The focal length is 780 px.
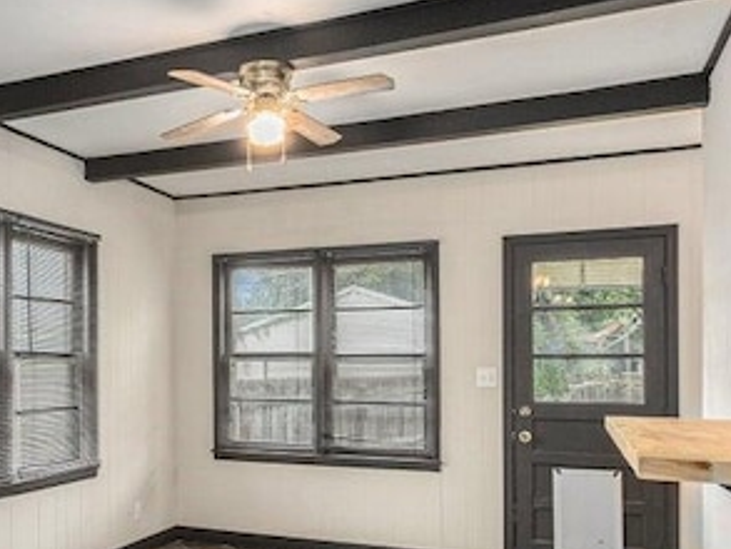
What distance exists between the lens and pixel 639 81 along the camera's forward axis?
415 cm

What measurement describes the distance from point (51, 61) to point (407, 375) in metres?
3.16

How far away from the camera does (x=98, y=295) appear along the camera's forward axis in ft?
16.3

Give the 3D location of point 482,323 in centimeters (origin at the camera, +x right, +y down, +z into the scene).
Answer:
(74, 34, 539)

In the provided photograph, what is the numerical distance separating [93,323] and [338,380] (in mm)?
1790

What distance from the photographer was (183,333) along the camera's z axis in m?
5.95

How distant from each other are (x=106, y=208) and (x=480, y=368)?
2719mm

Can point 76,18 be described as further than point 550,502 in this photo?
No

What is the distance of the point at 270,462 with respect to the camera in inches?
223

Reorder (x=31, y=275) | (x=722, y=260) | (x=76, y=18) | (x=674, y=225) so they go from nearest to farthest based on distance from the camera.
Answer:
(x=76, y=18)
(x=722, y=260)
(x=31, y=275)
(x=674, y=225)

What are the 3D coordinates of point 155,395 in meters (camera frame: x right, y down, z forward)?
(-1.57, 0.90, 5.64)

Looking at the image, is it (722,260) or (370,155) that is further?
(370,155)

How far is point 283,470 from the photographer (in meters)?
5.64

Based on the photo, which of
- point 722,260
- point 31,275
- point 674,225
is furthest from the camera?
point 674,225

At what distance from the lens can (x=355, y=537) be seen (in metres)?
5.42

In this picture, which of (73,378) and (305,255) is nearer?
(73,378)

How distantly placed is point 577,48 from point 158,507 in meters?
4.05

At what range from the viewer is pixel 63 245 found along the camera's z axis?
4.70m

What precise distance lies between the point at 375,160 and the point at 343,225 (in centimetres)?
67

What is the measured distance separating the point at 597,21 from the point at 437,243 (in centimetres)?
224

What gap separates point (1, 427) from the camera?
3.98m

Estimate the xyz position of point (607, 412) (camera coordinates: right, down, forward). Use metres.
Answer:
(1.46, 0.88, 5.11)

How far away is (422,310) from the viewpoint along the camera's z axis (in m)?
5.51
